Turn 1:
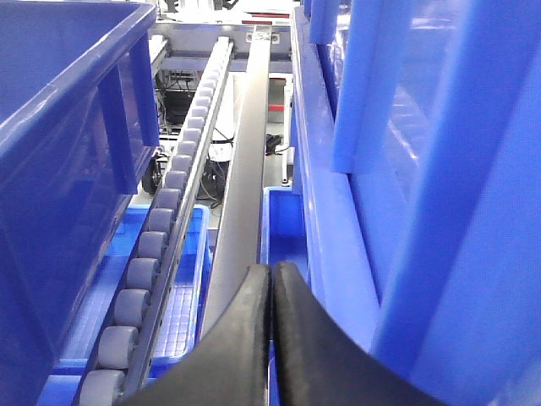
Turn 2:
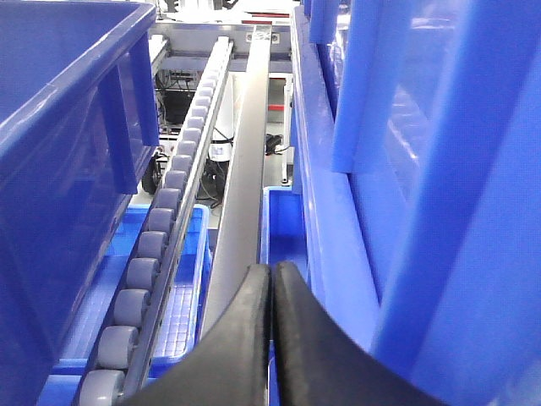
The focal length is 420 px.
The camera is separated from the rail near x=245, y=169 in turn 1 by 51.4 cm.
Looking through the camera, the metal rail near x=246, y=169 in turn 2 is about 50.6 cm away.
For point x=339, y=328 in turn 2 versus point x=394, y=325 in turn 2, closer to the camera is point x=339, y=328 in turn 2.
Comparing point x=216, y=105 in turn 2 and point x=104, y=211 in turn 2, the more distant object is point x=216, y=105 in turn 2.
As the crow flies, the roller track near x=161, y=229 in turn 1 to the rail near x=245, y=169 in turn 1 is 13.1 cm.
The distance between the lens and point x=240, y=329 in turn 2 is 8.2 cm.
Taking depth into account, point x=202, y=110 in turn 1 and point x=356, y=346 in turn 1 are 44.8 cm apart.
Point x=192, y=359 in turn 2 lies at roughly 7.2 cm from the camera.
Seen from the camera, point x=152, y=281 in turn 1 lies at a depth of 37.9 cm.
